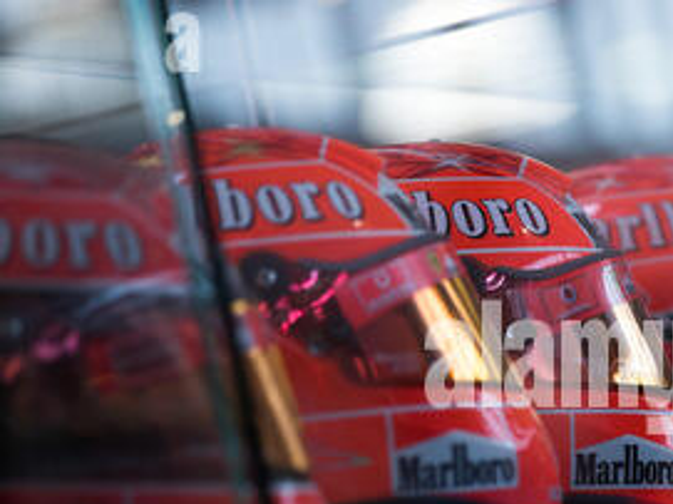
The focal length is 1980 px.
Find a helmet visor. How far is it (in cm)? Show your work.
Location: (378, 314)
Endpoints: (247, 284), (495, 353)
Apparent span = √((495 − 247)² + (353 − 284)²) = 257 px
Physical span ≈ 16.0 cm
Distance = focal length × physical span ÷ apparent span = 1980 × 16.0 ÷ 257 = 123.3 cm
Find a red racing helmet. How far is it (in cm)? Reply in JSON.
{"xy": [378, 348], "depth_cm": 122.1}
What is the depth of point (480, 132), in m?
1.451
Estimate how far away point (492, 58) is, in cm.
148.2
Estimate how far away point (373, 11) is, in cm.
142.8
